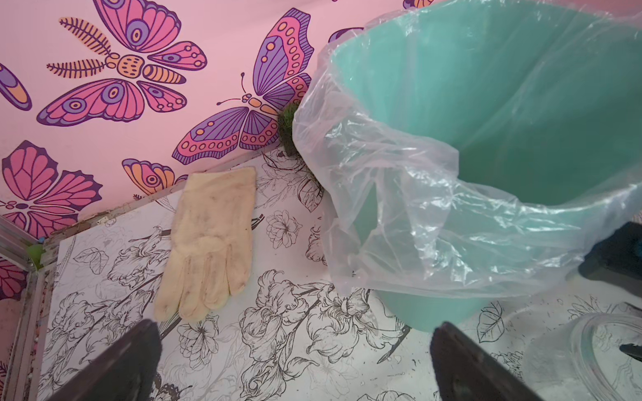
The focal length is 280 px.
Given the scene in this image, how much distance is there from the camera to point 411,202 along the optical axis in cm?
14.3

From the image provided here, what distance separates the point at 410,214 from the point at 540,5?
0.820ft

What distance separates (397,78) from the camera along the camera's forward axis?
29.6 cm

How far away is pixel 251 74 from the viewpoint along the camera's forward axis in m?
0.467

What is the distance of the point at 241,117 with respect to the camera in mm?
512

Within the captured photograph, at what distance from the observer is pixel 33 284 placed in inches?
17.09

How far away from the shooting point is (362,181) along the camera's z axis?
155mm

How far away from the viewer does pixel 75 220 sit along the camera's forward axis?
0.487 metres

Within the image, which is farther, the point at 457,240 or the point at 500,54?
the point at 500,54

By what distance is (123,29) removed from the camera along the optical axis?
1.116ft

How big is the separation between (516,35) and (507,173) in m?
0.147

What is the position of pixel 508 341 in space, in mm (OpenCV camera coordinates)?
(211, 149, 347)

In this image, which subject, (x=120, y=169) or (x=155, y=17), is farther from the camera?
(x=120, y=169)

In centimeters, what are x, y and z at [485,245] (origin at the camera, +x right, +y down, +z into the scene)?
(7.9, 2.0, 14.4)

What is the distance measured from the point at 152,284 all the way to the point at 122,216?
0.157 metres

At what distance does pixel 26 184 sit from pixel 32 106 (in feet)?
0.449

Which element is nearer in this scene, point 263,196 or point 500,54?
point 500,54
